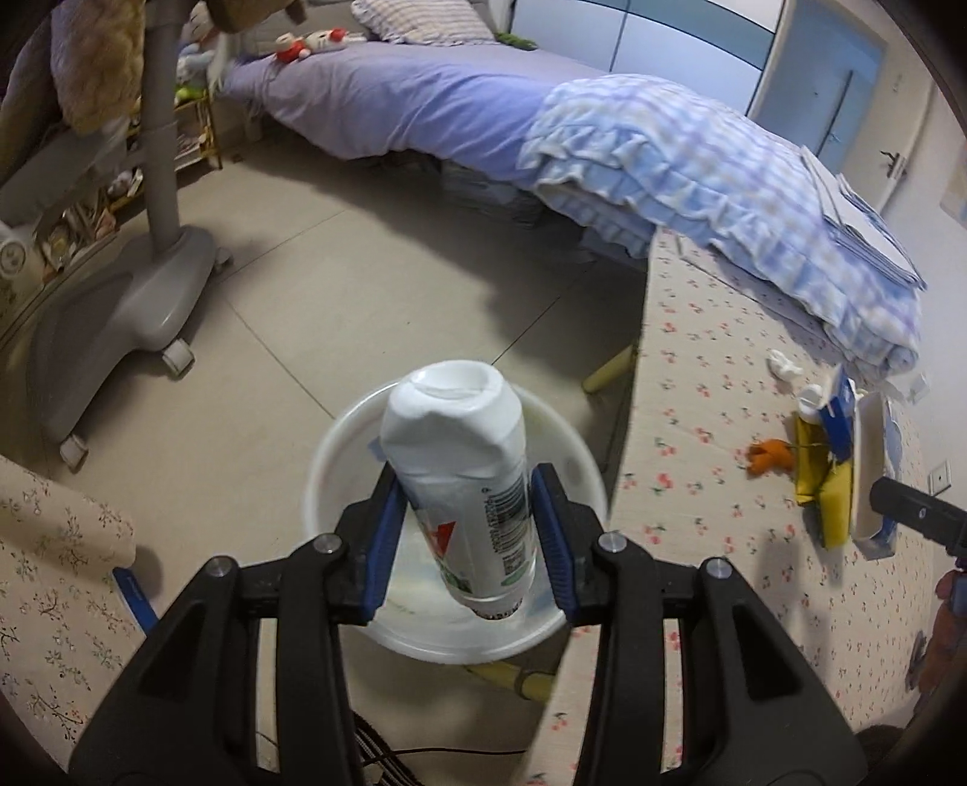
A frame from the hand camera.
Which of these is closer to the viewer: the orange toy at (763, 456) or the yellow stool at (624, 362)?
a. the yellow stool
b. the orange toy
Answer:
b.
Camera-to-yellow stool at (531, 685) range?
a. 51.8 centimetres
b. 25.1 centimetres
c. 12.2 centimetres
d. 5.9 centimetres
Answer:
b.
